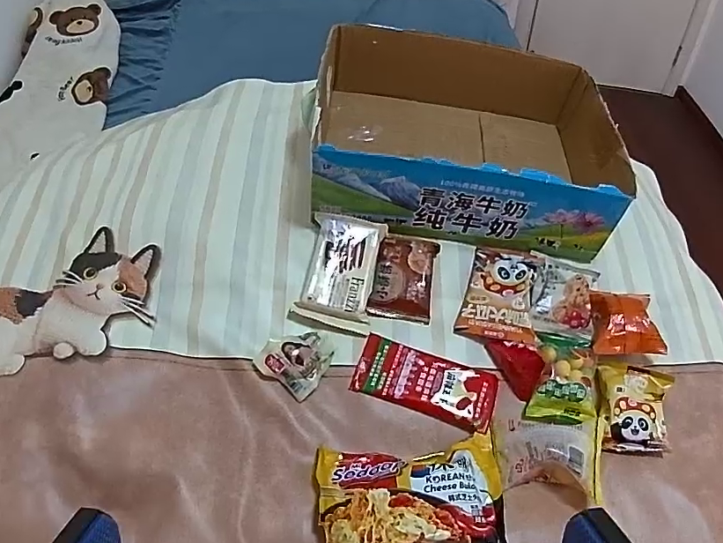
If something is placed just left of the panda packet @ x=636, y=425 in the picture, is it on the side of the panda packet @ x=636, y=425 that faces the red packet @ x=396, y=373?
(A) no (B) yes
B

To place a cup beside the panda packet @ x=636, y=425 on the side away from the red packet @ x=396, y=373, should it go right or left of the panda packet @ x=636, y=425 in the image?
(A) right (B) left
A

